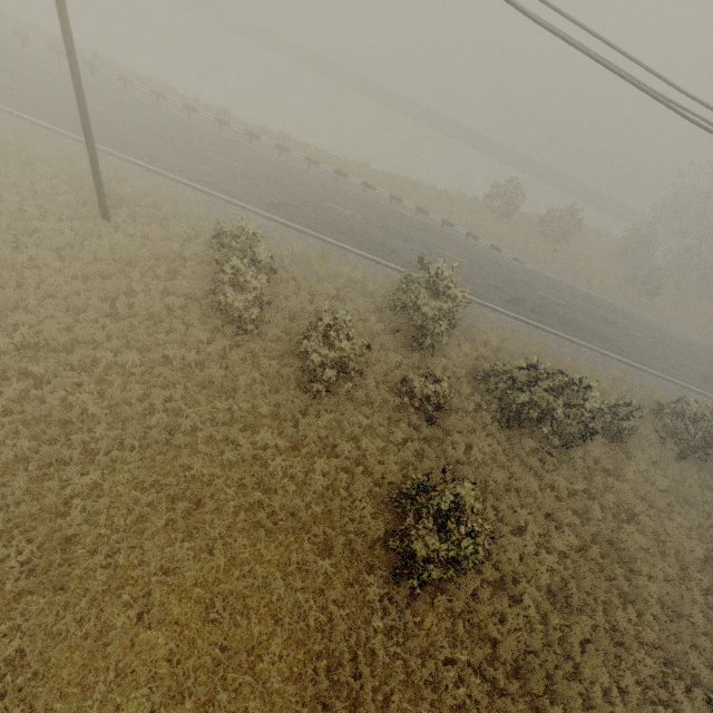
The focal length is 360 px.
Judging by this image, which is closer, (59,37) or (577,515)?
(577,515)

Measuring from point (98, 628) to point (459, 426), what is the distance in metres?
11.6

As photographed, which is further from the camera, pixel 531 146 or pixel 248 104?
pixel 531 146

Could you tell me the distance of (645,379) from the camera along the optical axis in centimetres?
2164

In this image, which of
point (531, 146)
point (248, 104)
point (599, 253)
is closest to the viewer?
point (248, 104)

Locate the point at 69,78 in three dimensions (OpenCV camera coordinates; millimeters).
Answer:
(-16710, -16191, 20766)

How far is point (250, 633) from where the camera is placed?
26.7 feet

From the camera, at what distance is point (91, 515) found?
852cm

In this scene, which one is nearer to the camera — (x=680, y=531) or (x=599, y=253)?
(x=680, y=531)

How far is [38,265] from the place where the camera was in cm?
1238

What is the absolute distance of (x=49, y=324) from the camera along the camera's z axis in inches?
423

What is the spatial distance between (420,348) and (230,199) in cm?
1250

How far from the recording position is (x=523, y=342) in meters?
19.6

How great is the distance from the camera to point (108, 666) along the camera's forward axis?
7078 millimetres

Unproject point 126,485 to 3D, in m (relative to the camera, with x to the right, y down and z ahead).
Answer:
(-5.91, 3.30, 9.16)

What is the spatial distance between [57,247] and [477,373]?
677 inches

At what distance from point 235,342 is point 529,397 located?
11.3 meters

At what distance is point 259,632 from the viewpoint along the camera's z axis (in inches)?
316

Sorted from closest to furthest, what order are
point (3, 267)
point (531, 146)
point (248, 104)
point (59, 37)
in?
point (3, 267), point (59, 37), point (248, 104), point (531, 146)

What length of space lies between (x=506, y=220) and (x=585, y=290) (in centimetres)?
874
